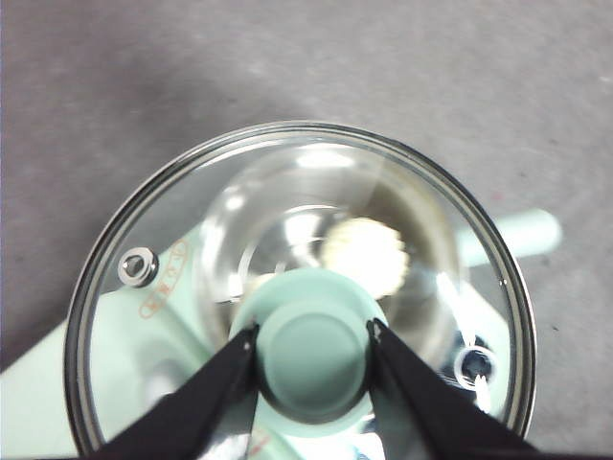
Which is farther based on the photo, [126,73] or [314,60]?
[314,60]

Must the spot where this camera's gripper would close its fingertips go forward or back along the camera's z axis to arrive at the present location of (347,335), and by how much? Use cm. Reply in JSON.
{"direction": "back", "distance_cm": 1.9}

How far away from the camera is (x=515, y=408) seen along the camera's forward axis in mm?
148

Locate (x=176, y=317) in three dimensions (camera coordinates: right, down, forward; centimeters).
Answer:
(-5.3, 3.4, 16.8)

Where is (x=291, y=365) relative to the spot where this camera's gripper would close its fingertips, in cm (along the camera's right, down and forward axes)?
(-0.6, 0.2, -2.0)

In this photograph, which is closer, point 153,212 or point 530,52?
point 153,212

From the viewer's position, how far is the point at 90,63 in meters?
0.400

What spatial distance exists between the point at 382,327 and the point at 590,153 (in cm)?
43.9

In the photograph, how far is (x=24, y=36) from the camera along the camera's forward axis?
39.8cm

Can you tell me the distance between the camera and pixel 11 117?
381 mm

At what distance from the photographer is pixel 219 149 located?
0.155 meters

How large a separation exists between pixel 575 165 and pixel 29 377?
0.496 m

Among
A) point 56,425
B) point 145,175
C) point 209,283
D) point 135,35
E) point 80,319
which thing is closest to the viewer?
point 80,319

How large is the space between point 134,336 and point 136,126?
9.24 inches

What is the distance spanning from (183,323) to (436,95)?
36.4cm

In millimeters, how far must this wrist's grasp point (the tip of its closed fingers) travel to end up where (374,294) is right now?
59

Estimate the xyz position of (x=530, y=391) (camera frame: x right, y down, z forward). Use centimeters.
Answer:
(7.3, 5.5, 14.8)

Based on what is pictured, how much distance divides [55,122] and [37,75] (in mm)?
49

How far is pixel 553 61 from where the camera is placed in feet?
1.527

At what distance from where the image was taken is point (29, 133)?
0.380 metres

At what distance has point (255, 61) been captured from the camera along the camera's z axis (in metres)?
0.421

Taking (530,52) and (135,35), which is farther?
(530,52)

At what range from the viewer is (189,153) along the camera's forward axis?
6.00 inches

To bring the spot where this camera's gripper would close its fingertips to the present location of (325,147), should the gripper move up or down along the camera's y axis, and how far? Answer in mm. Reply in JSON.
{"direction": "up", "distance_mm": 61}

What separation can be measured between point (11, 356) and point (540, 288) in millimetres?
457

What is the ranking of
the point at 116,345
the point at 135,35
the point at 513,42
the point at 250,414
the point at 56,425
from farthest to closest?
the point at 513,42 → the point at 135,35 → the point at 56,425 → the point at 116,345 → the point at 250,414

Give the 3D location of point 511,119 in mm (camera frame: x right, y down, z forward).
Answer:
(201, -113, 444)
